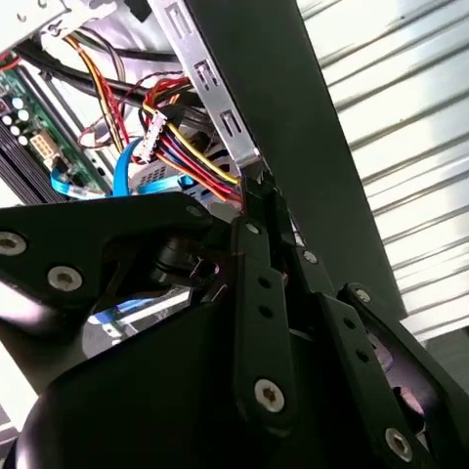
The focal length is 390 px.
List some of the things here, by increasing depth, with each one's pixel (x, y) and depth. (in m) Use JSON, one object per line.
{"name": "blue cable", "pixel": [110, 315], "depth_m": 0.238}
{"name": "black cable", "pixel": [30, 52], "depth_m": 0.238}
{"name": "multicolored wire bundle", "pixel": [111, 114], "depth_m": 0.250}
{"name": "blue cable", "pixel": [173, 182], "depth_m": 0.274}
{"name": "blue cable", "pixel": [59, 186], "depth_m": 0.293}
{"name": "black cable", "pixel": [132, 54], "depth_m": 0.297}

